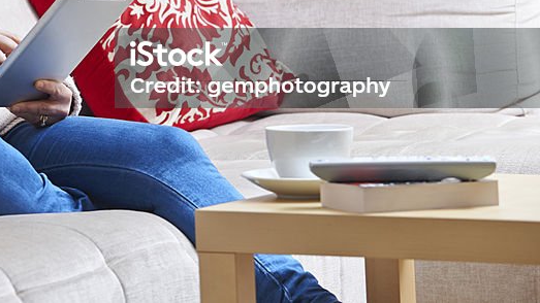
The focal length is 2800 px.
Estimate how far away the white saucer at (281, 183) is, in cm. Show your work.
Edge pixels: (242, 176), (320, 191)
True span ≈ 8.6 cm
Span in pixels = √((320 − 242)² + (191 − 176)²) = 79 px
Depth = focal length × true span / span in pixels = 2800 × 8.6 / 79 = 304.8 cm
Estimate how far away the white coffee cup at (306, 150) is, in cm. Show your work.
Edge pixels: (265, 144), (352, 141)
True span ≈ 9.5 cm
Span in pixels = √((352 − 265)² + (144 − 141)²) = 87 px
Depth = focal length × true span / span in pixels = 2800 × 9.5 / 87 = 305.7 cm
